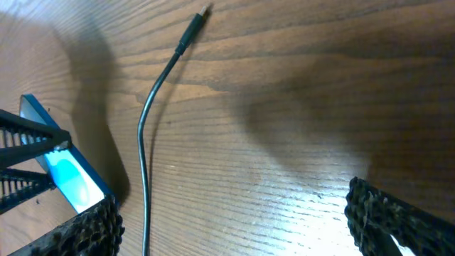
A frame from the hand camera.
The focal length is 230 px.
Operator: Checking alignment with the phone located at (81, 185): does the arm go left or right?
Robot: left
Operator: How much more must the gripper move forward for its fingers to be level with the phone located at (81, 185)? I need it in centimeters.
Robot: 11.1 cm
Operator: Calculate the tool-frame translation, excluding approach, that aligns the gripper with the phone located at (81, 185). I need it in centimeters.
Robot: 14.4 cm left / 7.7 cm down
